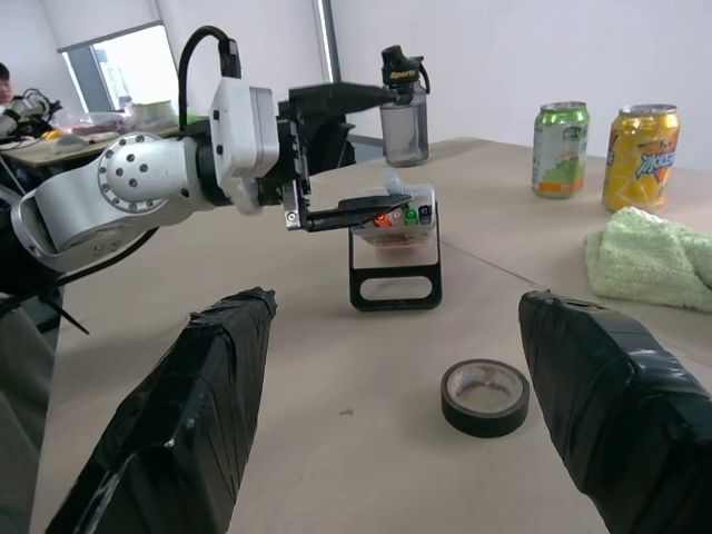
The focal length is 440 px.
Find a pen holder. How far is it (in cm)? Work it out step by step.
Pixel: (402, 249)
Edges: (349, 250), (440, 246)
Size in the image = √((440 − 349)² + (250 − 246)²) = 91 px
Actual size ≈ 7.9 cm
Distance from the camera = focal length × actual size ÷ size in the image = 440 × 7.9 ÷ 91 = 38.2 cm
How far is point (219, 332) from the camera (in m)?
0.074
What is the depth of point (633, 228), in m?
0.363
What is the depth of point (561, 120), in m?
0.483
